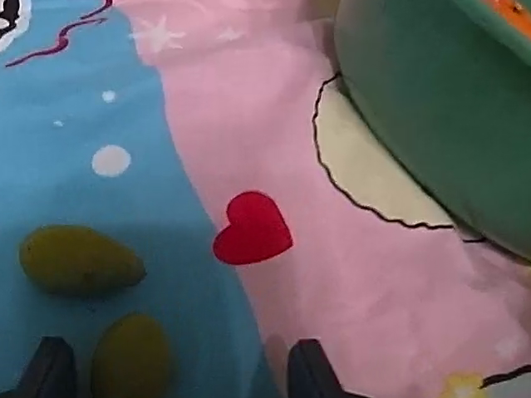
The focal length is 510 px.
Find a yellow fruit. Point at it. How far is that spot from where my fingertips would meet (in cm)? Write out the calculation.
Where the fingertips would meet: pixel (188, 355), depth ≈ 13.1 cm
Yellow fruit: pixel (74, 262), depth ≈ 13.2 cm
Forward = object depth - fingertip depth = 13.2 - 13.1 = 0.1 cm
Right of the fingertips ≈ -3.0 cm
Down from the fingertips ≈ -2.4 cm
Distance = √(forward² + right² + down²) = √(0.1² + (-3.0)² + (-2.4)²) = 3.8 cm
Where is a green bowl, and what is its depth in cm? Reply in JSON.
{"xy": [489, 120], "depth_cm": 13.3}
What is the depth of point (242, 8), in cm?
24.5
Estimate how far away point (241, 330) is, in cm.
13.7
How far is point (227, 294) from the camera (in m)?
0.143
